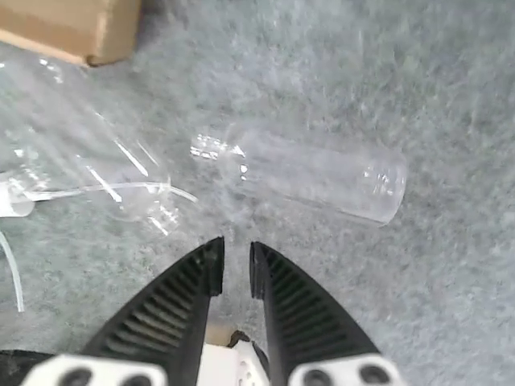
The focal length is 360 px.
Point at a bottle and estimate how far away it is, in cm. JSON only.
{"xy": [358, 181], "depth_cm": 22.5}
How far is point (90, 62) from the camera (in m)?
0.15
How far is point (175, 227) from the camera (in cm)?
24.1
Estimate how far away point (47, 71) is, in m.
0.20
